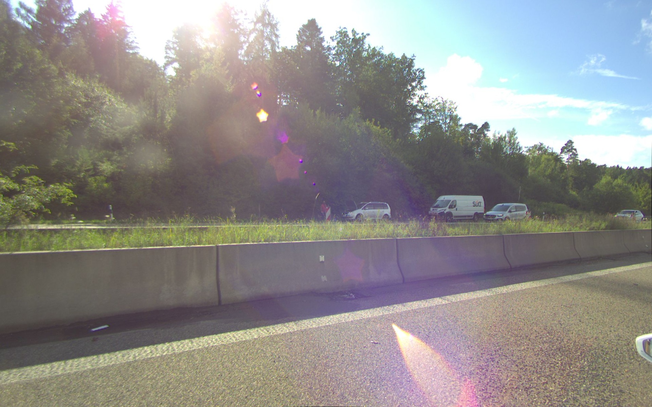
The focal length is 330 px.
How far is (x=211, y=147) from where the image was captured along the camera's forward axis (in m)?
26.2

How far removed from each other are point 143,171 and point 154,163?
1.87 m

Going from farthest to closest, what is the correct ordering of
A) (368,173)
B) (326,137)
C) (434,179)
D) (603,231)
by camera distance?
(434,179)
(368,173)
(326,137)
(603,231)

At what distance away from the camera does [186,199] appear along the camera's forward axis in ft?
83.0

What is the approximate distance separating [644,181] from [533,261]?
9053cm

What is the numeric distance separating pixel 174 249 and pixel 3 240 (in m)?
1.94

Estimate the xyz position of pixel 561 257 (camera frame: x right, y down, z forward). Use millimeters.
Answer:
(6812, 1458, 9759)

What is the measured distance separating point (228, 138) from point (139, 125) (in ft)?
20.7

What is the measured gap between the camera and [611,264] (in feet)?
28.8

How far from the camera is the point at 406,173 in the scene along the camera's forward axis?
3361cm

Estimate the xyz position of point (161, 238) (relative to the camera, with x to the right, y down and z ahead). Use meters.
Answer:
(-2.45, 0.46, 4.90)

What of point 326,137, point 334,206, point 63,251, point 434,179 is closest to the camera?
point 63,251

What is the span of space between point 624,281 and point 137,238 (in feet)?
29.2

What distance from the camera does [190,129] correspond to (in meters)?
26.1

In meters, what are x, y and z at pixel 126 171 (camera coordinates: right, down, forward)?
(-14.01, -2.33, 23.20)

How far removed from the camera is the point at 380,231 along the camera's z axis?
6845 mm

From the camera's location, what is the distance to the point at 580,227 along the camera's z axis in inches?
420

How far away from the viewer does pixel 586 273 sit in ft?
24.3

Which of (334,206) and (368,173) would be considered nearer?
(334,206)

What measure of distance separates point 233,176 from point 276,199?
12.8ft

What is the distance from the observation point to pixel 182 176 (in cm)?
2571

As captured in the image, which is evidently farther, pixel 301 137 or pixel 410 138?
pixel 410 138
